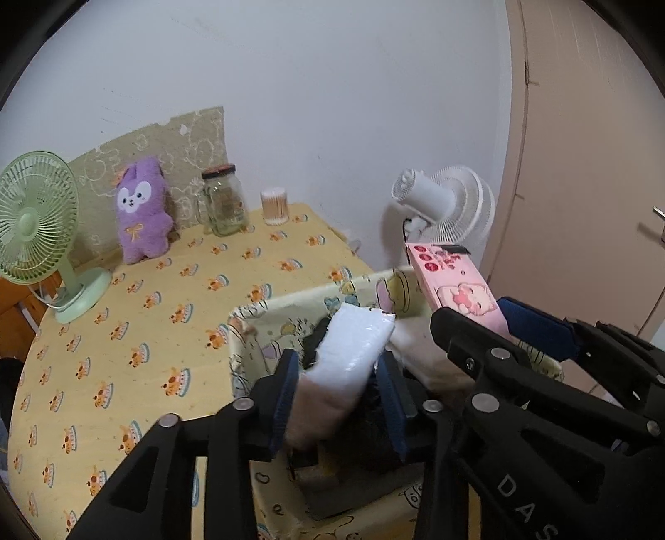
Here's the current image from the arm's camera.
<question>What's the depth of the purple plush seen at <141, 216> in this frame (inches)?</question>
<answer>15.3 in.</answer>
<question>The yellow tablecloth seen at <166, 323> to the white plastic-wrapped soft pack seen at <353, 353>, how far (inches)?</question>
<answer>11.3 in.</answer>
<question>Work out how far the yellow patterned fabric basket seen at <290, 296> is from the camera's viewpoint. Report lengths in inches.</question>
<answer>7.1 in.</answer>
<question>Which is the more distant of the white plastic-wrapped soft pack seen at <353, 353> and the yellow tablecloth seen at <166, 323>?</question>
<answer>The yellow tablecloth.</answer>
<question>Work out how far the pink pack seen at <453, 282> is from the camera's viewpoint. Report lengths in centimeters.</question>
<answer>13.3 cm.</answer>
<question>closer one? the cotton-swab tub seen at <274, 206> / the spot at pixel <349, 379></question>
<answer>The spot at pixel <349, 379>.</answer>
